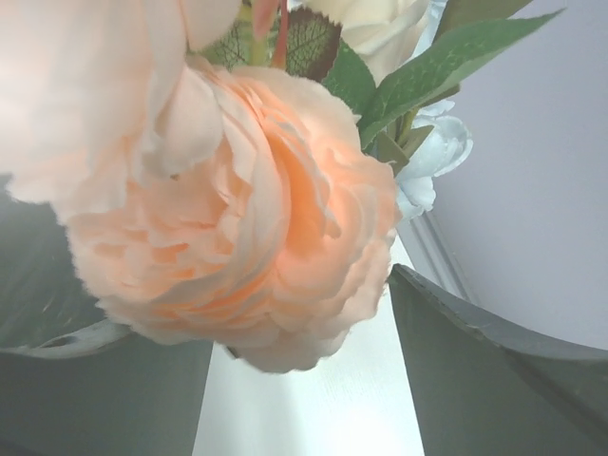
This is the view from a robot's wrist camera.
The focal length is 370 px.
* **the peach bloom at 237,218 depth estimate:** 2.5 in
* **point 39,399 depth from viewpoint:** 2.1 in
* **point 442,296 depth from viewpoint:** 4.1 in
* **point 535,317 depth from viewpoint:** 16.3 in
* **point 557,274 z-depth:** 14.7 in
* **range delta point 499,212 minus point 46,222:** -2.6 in
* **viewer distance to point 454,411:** 3.4 in
